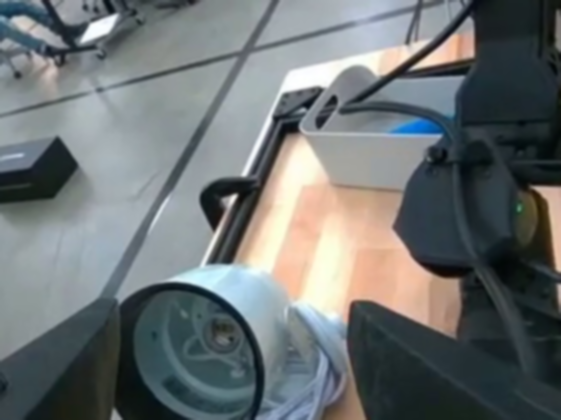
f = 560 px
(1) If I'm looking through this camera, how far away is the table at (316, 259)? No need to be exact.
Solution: 0.6 metres
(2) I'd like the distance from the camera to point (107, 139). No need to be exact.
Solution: 3.0 metres
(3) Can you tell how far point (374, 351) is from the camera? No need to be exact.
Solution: 0.1 metres
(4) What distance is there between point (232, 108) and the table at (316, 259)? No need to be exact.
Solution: 2.2 metres
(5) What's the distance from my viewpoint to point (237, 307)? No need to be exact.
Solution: 0.3 metres
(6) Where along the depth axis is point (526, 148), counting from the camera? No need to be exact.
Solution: 0.4 metres
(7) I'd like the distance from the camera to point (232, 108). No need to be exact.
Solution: 2.7 metres
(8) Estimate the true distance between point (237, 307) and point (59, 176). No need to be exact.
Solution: 2.7 metres
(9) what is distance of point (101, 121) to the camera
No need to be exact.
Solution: 3.2 metres
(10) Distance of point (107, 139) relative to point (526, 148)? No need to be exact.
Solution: 2.9 metres
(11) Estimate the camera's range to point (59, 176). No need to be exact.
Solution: 2.7 metres
